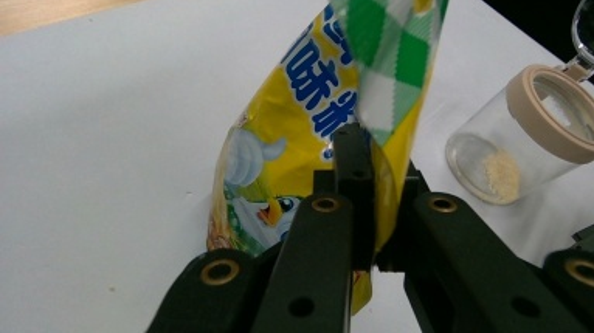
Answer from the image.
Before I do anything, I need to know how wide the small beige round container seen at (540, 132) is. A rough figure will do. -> ~7 cm
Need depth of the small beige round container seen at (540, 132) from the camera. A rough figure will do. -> ~22 cm
